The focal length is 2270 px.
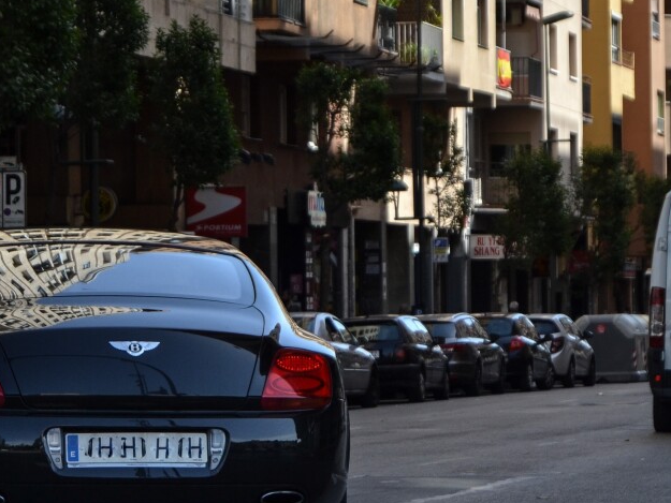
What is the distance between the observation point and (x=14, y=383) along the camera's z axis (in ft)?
28.5

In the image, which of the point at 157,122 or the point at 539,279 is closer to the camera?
the point at 157,122

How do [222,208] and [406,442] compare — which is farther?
[222,208]

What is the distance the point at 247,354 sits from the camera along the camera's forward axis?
8956 millimetres

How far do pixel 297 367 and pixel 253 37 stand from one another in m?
34.8

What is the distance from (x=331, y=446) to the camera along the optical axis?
903cm

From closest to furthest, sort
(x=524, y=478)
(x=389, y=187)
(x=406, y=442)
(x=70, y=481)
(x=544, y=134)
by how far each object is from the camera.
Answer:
(x=70, y=481) → (x=524, y=478) → (x=406, y=442) → (x=389, y=187) → (x=544, y=134)

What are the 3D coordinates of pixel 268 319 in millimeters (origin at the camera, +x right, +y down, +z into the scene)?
(-274, 278, 9330)

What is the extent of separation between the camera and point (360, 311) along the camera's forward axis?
56191 mm

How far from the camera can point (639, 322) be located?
53915mm

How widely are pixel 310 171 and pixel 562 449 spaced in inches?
1016

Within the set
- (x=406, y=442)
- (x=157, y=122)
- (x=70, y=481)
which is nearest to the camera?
(x=70, y=481)

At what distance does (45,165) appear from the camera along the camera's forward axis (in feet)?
128

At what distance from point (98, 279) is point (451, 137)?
146ft

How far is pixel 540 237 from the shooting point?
2427 inches

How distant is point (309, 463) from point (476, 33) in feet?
174

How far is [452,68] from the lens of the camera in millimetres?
58098

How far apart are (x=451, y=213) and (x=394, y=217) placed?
2.04 meters

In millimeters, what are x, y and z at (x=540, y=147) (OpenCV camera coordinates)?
(6082, -3090, 67782)

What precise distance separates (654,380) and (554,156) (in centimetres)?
4796

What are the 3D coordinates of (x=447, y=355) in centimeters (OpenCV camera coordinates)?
(200, 187, 4079)

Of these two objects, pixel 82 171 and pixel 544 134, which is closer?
pixel 82 171

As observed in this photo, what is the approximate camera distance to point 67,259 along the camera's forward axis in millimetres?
9756
